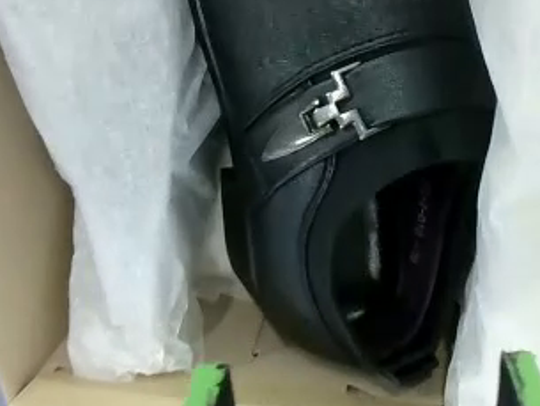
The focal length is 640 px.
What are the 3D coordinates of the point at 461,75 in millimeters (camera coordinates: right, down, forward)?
(61, -41, 197)

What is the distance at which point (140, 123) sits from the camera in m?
0.222

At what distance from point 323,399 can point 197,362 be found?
0.063 m

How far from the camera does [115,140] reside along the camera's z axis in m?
0.223

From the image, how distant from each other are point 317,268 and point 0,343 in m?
0.149

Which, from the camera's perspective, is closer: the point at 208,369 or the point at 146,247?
the point at 208,369

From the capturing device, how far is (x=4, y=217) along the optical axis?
0.884 ft

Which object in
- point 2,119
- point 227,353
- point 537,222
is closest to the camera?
point 537,222

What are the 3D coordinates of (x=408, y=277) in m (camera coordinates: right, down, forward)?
(0.054, 0.029, 0.245)

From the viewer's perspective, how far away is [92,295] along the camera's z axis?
0.277 metres

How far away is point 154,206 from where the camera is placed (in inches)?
9.11

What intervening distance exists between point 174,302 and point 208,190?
0.162 ft

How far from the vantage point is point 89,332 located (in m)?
0.284

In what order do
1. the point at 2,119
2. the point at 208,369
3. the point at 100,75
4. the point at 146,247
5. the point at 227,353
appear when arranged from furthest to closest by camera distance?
1. the point at 227,353
2. the point at 2,119
3. the point at 146,247
4. the point at 100,75
5. the point at 208,369

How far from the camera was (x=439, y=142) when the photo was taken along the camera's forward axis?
0.199m

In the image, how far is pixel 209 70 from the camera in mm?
225

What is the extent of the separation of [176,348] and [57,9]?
152mm

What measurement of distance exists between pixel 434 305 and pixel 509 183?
0.085 m

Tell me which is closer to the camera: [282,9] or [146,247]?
[282,9]

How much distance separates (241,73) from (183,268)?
0.294ft

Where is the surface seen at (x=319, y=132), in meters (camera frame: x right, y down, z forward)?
(0.016, -0.023, 0.204)

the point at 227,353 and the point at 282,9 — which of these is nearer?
the point at 282,9

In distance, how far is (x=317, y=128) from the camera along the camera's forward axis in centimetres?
20.4
